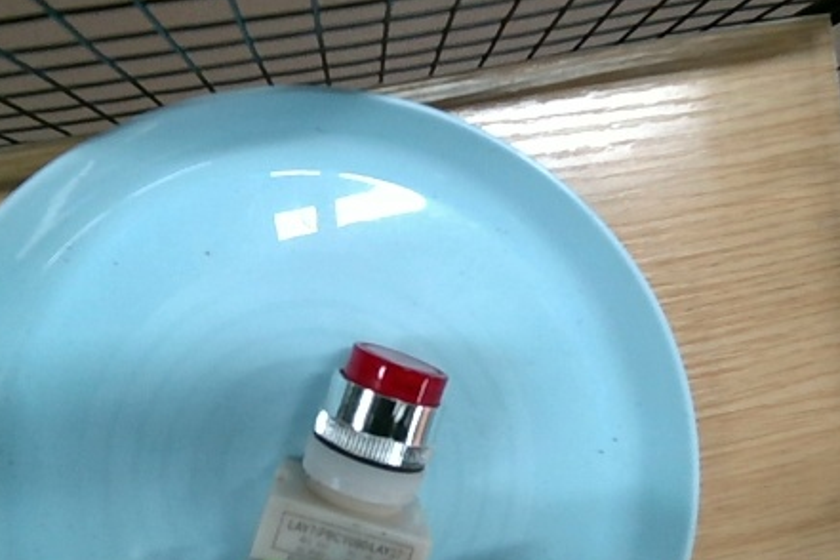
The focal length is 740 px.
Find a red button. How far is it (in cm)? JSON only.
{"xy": [385, 370], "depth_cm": 15.9}
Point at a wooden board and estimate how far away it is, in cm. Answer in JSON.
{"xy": [703, 141], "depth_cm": 19.1}
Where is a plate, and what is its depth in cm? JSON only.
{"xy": [119, 360], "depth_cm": 17.7}
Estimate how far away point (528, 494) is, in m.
0.19
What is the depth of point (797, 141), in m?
0.19
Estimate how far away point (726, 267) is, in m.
0.20
